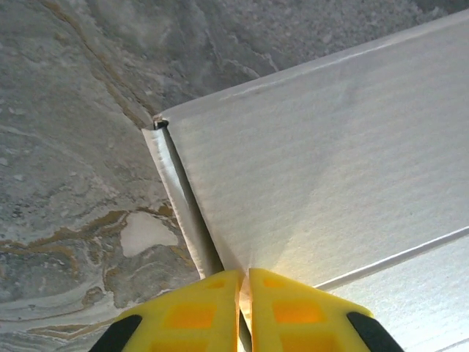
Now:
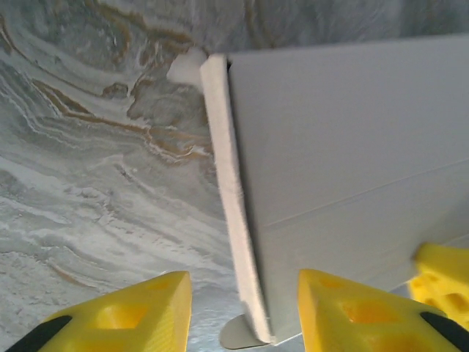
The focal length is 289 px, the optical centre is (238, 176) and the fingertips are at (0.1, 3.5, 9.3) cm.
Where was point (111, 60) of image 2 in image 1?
[70, 278]
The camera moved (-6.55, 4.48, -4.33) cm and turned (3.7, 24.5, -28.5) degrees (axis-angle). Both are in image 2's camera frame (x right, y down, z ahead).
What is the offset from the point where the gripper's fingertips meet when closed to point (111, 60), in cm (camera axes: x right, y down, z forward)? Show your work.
Same point in image 1: (70, 278)
Lens distortion: small
Corrected for the turn = (70, 278) rotated by (-3.7, -24.5, 28.5) degrees = (-235, 172)
Shift in x = -235 - 111 = -346 px
Pixels from centre = -235 - 238 = -473 px
Depth = (focal length · move right - pixels from centre · move ahead) / shift = (289 · (-6.55) - (-473) · (-4.33)) / (-346) = (-1892.95 - 2048.09) / (-346) = -3941.04 / (-346) = 11.4 cm
Right of the camera = (x - centre x) · depth / focal length = (111 - 238) · 11.4 / 289 = -5.0 cm
Down from the camera = (y - centre y) · depth / focal length = (60 - 176) · 11.4 / 289 = -4.6 cm
From the fingertips = (right, down, depth) - fingertips = (-5.0, -4.6, 11.4) - (0.1, 3.5, 9.3) = (-5.1, -8.1, 2.1) cm
If I closed now, would that point be between the fingertips? no
